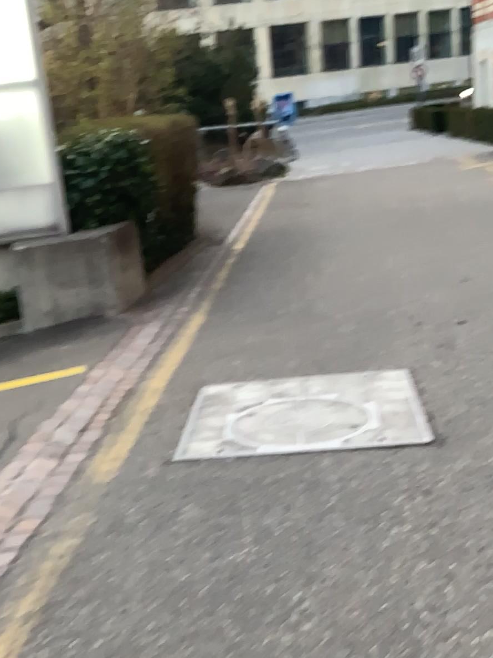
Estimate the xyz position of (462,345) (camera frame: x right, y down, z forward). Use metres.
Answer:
(1.18, 0.09, 4.94)

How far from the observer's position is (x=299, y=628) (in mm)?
2471

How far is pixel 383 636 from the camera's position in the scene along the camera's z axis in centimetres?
239

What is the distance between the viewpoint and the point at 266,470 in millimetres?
3594

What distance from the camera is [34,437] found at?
4.25m

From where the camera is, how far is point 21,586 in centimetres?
286

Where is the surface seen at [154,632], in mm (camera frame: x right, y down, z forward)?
(-265, 878, 2533)

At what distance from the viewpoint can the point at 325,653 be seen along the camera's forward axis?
2.34 metres

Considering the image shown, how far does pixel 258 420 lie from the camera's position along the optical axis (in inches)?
163

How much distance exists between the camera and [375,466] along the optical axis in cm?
354

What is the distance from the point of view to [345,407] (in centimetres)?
418

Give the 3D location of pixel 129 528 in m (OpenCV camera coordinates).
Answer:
(-0.43, 0.73, 3.21)
